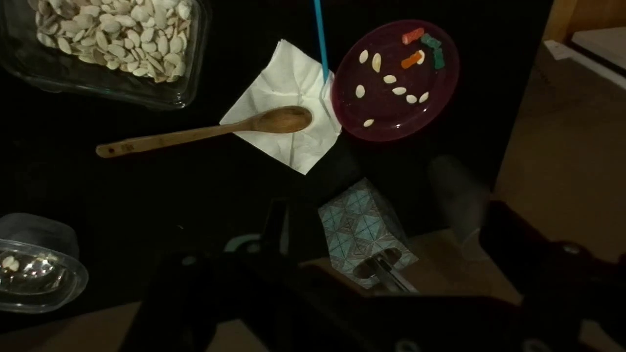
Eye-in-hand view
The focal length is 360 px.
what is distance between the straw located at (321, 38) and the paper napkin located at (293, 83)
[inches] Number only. 2.7
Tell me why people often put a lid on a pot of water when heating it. A lid traps heat and steam, so the water comes to a boil faster.
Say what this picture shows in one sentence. A dim view from above shows a dark surface with a wooden spoon on a white napkin, a plate holding a few seeds and colourful pieces, and a clear container full of pale seeds.
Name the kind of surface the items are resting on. Most of them are on a flat black surface that looks like a tabletop.
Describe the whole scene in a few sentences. Several items are spread over a dark surface in low light, including a glass container of pale seeds, a wooden spoon on a white napkin and a purplish plate with seeds and small coloured pieces. A blue stick or straw lies by the plate, and a clear plastic container sits at the left edge. Dark gripper parts and a patterned box can be seen toward the bottom.
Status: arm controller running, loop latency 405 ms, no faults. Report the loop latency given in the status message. The loop latency is 405 ms.
